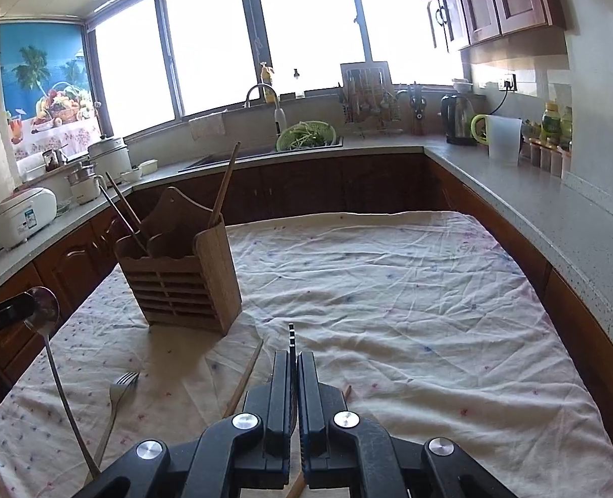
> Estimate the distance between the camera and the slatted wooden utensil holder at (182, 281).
Maybe 14.0 in.
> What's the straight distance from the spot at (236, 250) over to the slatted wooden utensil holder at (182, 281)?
roughly 9.5 in
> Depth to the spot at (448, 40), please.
The camera is 46.8 in from the spot at (448, 40).
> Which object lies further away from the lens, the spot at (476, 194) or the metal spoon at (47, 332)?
The spot at (476, 194) is deeper.
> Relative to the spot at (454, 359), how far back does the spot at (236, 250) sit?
The spot at (236, 250) is farther by 12.0 in.
